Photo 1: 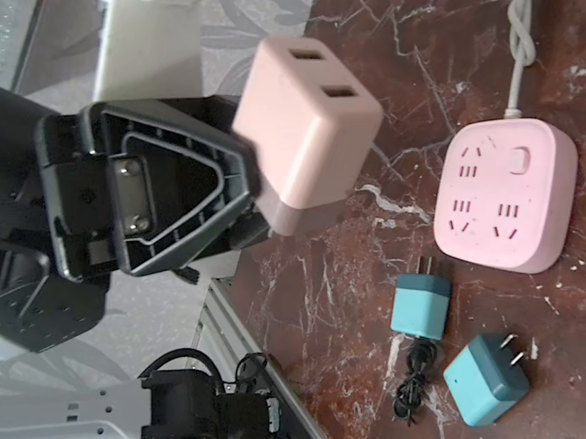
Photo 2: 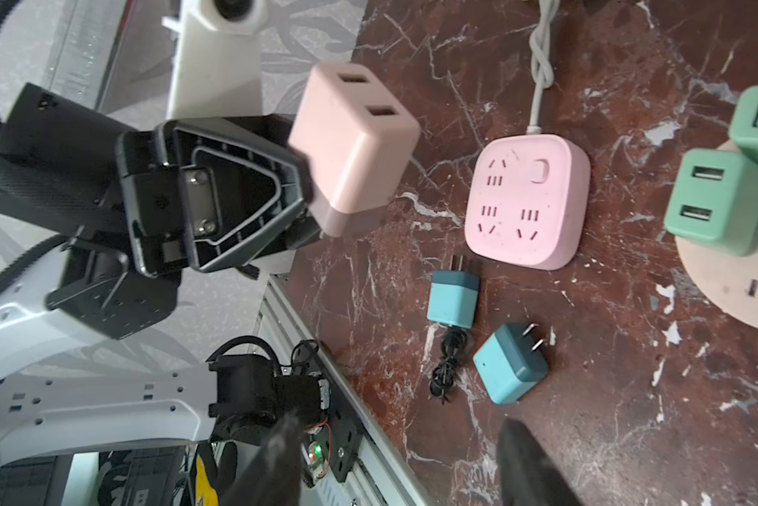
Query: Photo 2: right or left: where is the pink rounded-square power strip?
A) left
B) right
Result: B
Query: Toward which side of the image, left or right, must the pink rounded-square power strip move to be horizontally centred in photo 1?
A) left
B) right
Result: A
